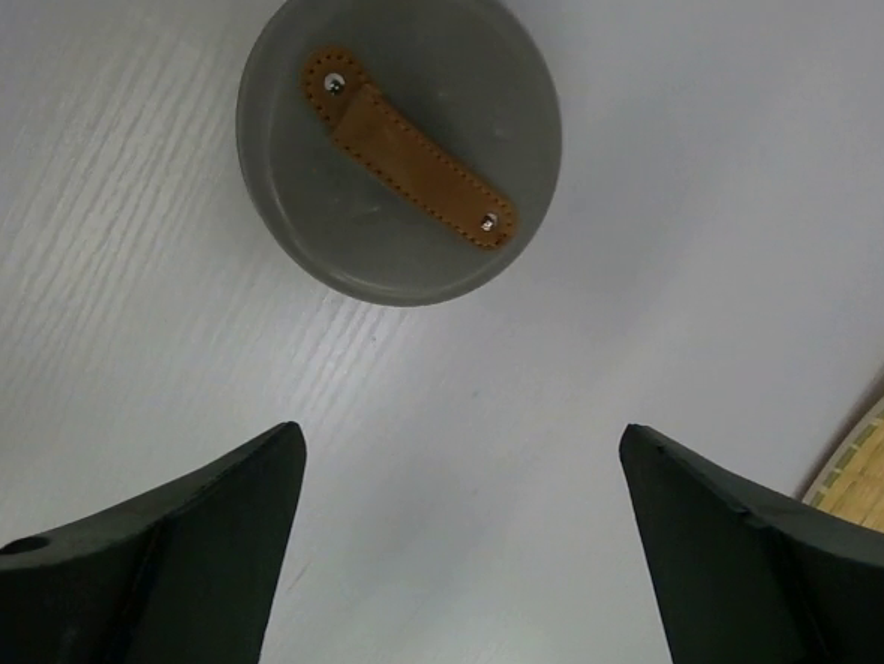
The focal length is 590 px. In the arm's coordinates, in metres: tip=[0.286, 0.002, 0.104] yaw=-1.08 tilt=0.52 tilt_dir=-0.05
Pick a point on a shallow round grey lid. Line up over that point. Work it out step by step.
Shallow round grey lid: at (457, 63)
Spot straight below the gripper: (402, 318)
Error right in the picture ≈ 0.016 m
Error up in the picture ≈ 0.090 m
Picture right, in the arm's axes = (cos(yaw), sin(yaw)) = (cos(-1.08), sin(-1.08)) = (0.471, -0.882)
Picture up, in the arm's axes = (-sin(yaw), cos(yaw)) = (0.882, 0.471)
Move = error right * picture right + error up * picture up = 0.016 * (0.471, -0.882) + 0.090 * (0.882, 0.471) = (0.087, 0.028) m
Target = tip + move = (0.286, 0.002) + (0.087, 0.028) = (0.373, 0.030) m
Distance to move = sqrt(0.087^2 + 0.028^2) = 0.091 m
Already lined up (within 0.02 m)? 0.091 >= 0.02, so no
